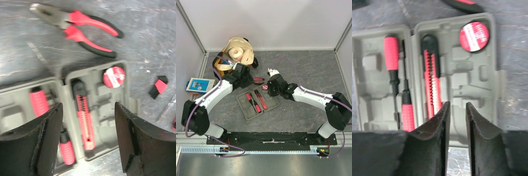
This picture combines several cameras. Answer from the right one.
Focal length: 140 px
Along the viewing direction, how far away is the utility knife @ [431, 81]? Reply in plain English.
About 233 millimeters.
18 millimeters of clearance, enough for the round tape measure @ [474, 36]?
No.
